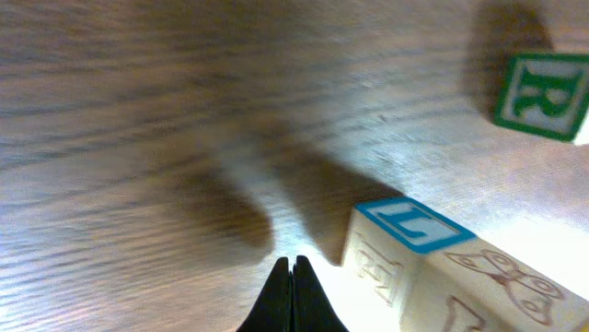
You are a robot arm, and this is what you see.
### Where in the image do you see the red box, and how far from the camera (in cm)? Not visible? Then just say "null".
null

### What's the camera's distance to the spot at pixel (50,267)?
Roughly 7.4 cm from the viewpoint.

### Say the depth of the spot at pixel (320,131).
I'd estimate 9.3 cm.

